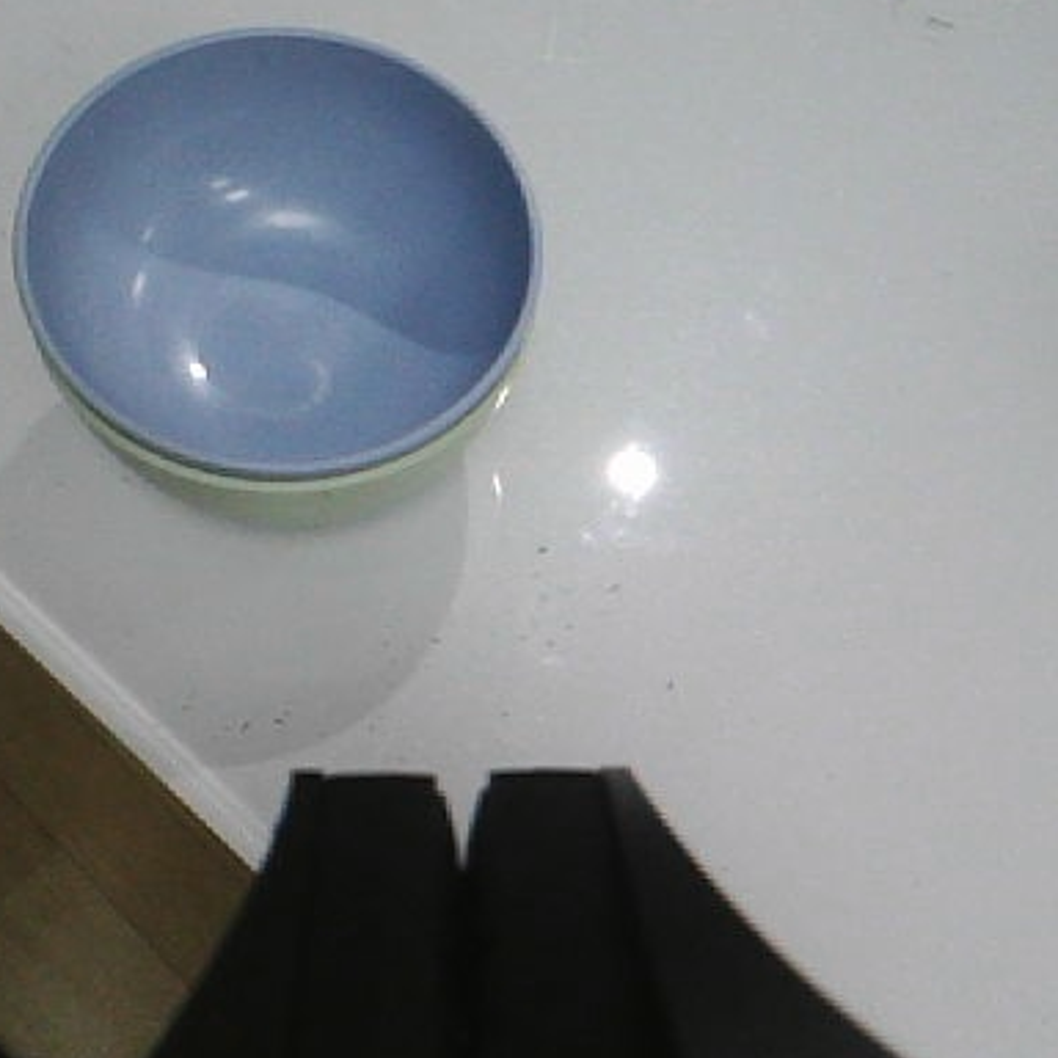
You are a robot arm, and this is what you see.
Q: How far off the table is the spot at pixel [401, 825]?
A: 24 centimetres
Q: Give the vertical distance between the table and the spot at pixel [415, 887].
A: 25 centimetres
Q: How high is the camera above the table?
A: 34 centimetres
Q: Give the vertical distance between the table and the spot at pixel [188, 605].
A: 0 centimetres
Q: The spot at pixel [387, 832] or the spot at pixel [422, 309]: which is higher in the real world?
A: the spot at pixel [387, 832]
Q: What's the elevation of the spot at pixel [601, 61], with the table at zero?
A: 0 centimetres
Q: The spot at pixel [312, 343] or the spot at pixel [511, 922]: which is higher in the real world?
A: the spot at pixel [511, 922]
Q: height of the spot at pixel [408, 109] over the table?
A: 7 centimetres
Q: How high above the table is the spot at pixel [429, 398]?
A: 3 centimetres
